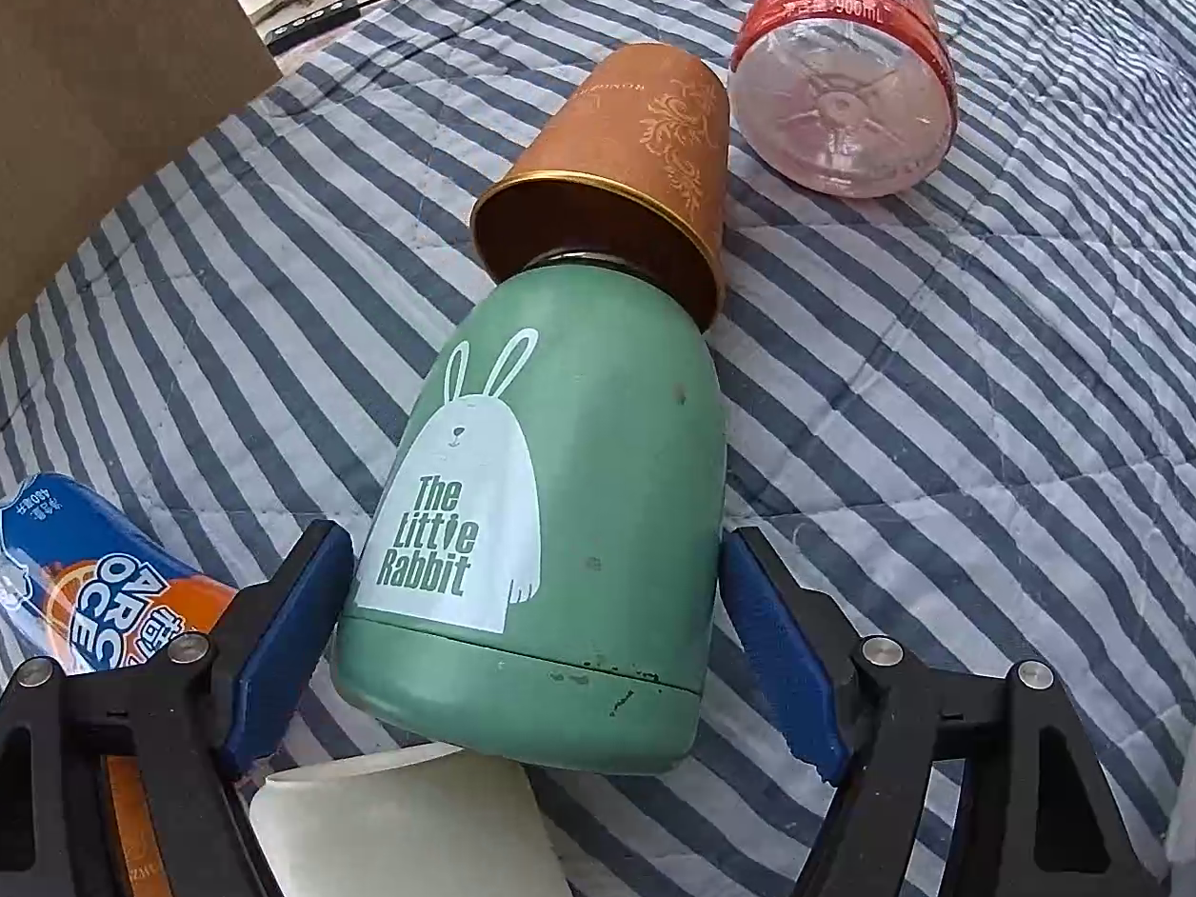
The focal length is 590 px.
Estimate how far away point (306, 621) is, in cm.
8.5
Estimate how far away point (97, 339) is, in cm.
23.2
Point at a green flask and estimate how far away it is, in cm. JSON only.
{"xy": [530, 602], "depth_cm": 8.3}
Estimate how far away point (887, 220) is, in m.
0.198
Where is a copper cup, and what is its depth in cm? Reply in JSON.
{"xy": [626, 176], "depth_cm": 13.6}
